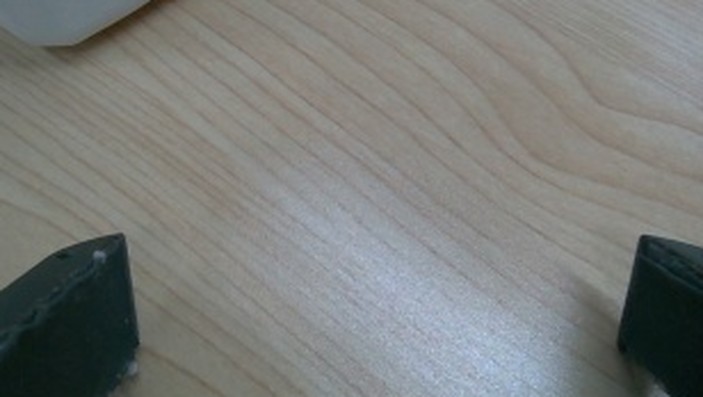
[INFO] farther from lens, the spot at pixel <580, 14> or the spot at pixel <386, 318>: The spot at pixel <580, 14>
[INFO] farther from lens, the spot at pixel <400, 384> or the spot at pixel <156, 101>: The spot at pixel <156, 101>
[INFO] the spot at pixel <322, 313> camera depth: 10.0 cm
